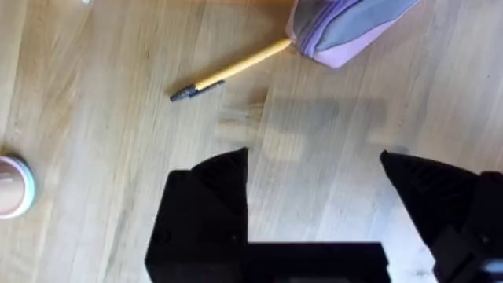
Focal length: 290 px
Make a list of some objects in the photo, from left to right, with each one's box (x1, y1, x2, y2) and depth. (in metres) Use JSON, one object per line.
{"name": "round cup", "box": [0, 156, 35, 219], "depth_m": 0.341}
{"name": "yellow pen", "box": [171, 39, 291, 101], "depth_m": 0.311}
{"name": "purple and gray pouch", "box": [287, 0, 418, 68], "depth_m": 0.242}

